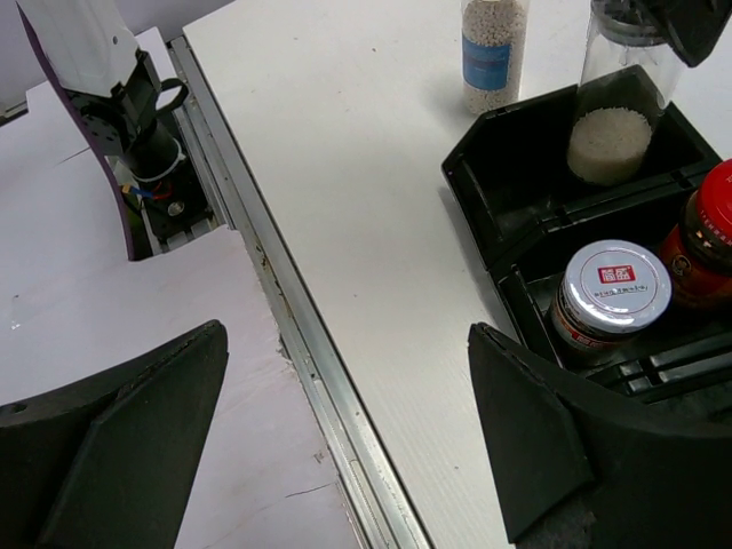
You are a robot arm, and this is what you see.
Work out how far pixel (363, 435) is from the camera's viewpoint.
Approximately 0.366m

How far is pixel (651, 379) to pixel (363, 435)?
Approximately 0.211m

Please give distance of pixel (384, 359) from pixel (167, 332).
Approximately 0.221m

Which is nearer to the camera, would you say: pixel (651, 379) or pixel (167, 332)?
Pixel (651, 379)

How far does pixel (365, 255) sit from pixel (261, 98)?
Approximately 0.281m

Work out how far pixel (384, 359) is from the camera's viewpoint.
Approximately 0.385m

